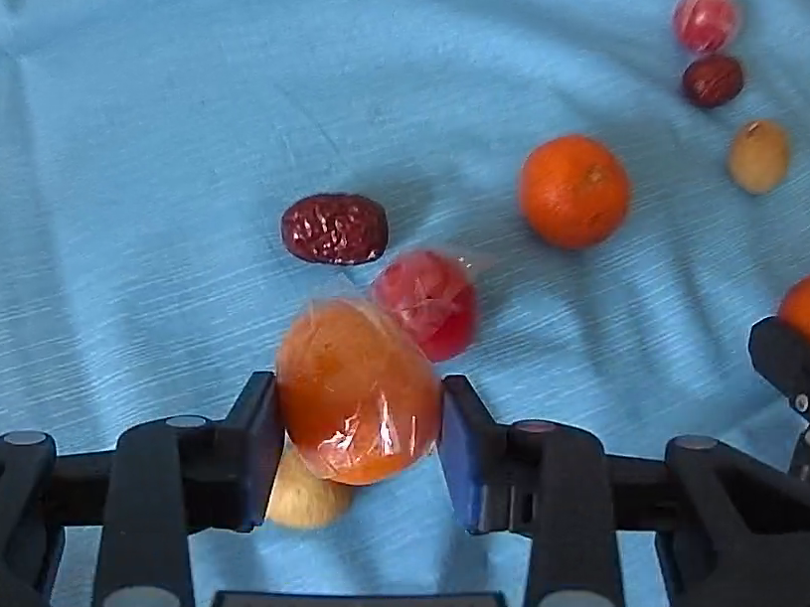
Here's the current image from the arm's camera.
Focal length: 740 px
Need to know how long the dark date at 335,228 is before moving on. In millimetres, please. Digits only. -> 33
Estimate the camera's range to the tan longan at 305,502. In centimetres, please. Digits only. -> 18.0
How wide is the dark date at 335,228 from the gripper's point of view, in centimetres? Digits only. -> 2.2
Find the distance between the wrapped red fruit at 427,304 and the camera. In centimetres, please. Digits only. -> 20.7
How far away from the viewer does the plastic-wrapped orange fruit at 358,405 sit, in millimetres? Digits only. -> 138
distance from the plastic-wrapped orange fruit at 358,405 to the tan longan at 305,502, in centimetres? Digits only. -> 5.8
